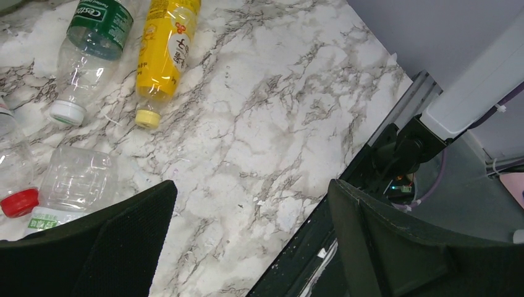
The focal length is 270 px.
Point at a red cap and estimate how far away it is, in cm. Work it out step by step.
Pixel: (20, 202)
Edges: (16, 192), (25, 214)
Apparent size = √((25 − 16)² + (214 − 192)²) = 24 px
Real size ≈ 2.4 cm
Distance from the camera = focal length × real size / apparent size = 270 × 2.4 / 24 = 27.0 cm
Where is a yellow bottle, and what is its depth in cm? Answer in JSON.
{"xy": [170, 27], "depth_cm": 35.9}
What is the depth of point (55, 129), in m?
0.333
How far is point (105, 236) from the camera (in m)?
0.083
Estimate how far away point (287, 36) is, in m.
0.523
